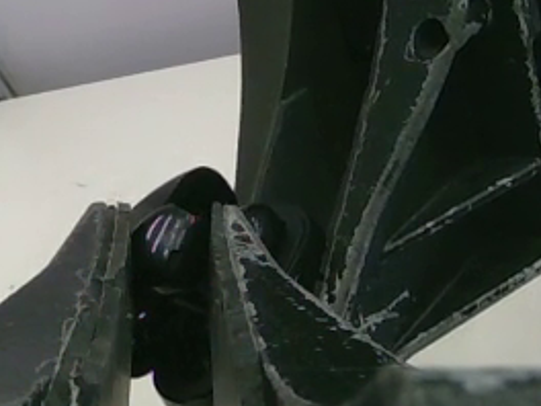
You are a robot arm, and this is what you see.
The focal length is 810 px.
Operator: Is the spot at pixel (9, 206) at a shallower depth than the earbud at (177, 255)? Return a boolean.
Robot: False
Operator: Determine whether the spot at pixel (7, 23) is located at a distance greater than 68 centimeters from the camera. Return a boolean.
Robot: True
